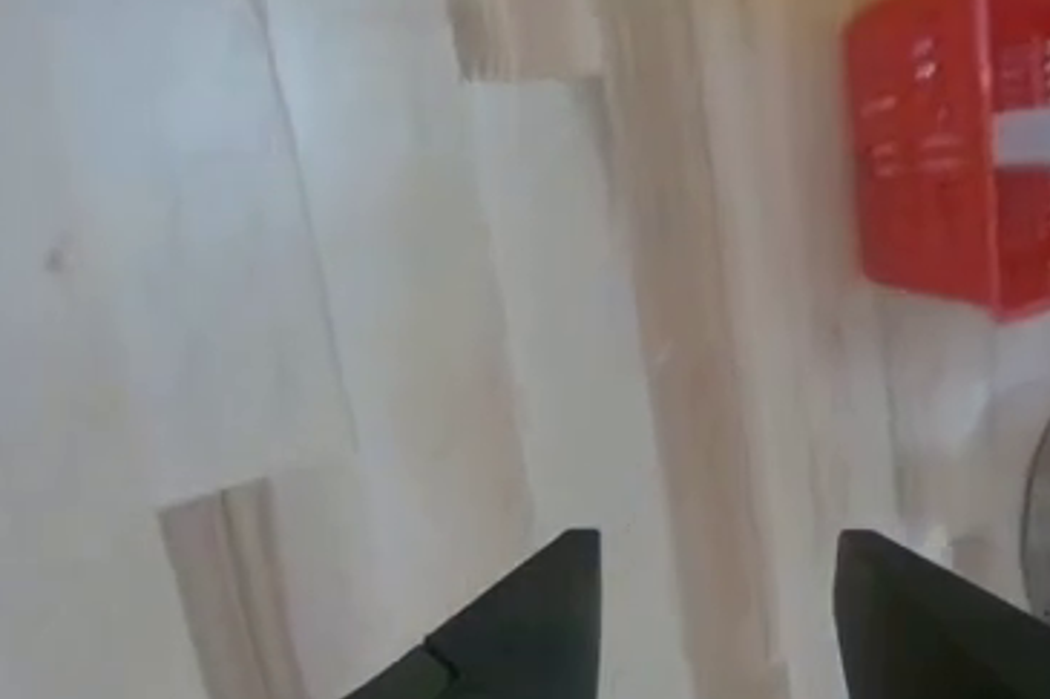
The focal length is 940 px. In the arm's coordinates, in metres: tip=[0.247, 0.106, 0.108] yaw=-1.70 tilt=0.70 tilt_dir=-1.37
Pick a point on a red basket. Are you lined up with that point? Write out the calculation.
Red basket: pixel (1048, 24)
Spot straight below the gripper: (321, 417)
Offset right in the picture ≈ 0.297 m
Offset up in the picture ≈ 0.129 m
Picture right, in the arm's axes = (cos(yaw), sin(yaw)) = (cos(-1.70), sin(-1.70)) = (-0.129, -0.992)
Picture up, in the arm's axes = (-sin(yaw), cos(yaw)) = (0.992, -0.129)
Move = offset right * picture right + offset up * picture up = 0.297 * (-0.129, -0.992) + 0.129 * (0.992, -0.129) = (0.090, -0.311) m
Goal = tip + move = (0.247, 0.106) + (0.090, -0.311) = (0.337, -0.205) m
Length of the move = sqrt(0.090^2 + (-0.311)^2) = 0.324 m
Lined up (within 0.02 m)? 0.324 >= 0.02, so no
